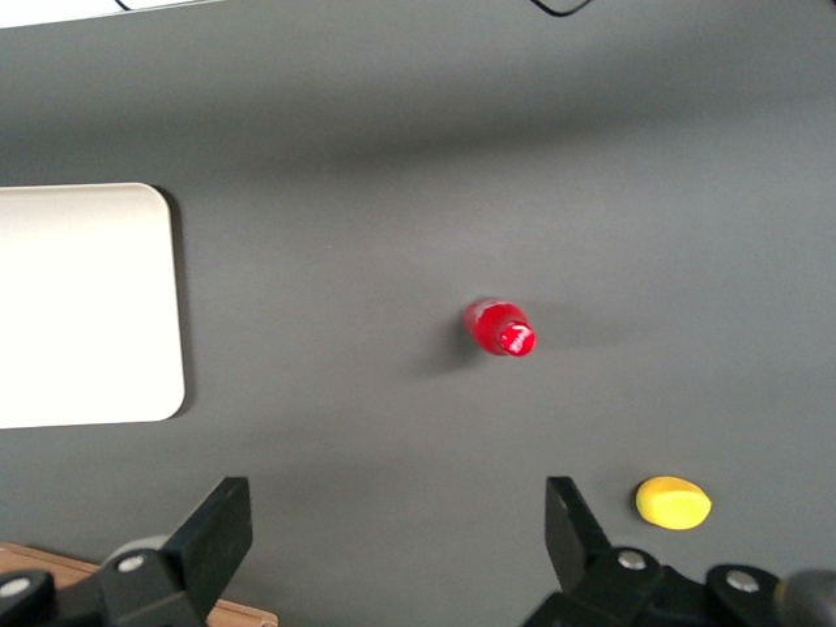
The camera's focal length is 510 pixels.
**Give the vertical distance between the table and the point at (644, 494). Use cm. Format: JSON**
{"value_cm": 2.5}

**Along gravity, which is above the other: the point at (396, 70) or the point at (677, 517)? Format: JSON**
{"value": "point at (677, 517)"}

